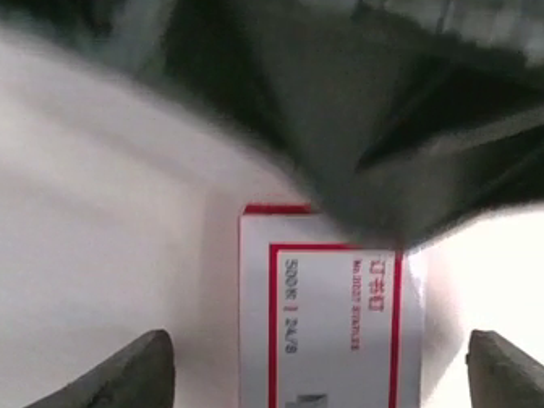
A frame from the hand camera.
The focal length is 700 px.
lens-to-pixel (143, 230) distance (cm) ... 15.0
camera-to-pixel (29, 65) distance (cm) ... 14.7
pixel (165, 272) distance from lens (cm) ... 15.1
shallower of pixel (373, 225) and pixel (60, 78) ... pixel (373, 225)
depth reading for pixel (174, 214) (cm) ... 14.9
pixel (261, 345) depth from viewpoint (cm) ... 13.9
